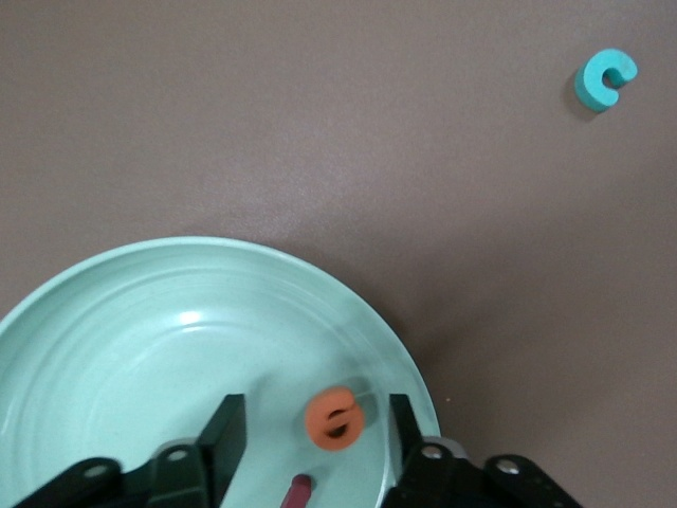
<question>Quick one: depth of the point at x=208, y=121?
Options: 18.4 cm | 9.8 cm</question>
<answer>18.4 cm</answer>
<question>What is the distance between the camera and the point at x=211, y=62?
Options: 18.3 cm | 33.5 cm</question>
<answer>18.3 cm</answer>
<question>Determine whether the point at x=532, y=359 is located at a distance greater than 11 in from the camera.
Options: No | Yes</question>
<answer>No</answer>
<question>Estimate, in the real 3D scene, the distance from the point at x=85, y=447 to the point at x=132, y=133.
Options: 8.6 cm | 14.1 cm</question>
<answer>14.1 cm</answer>
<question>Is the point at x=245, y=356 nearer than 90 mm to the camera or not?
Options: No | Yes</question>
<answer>No</answer>
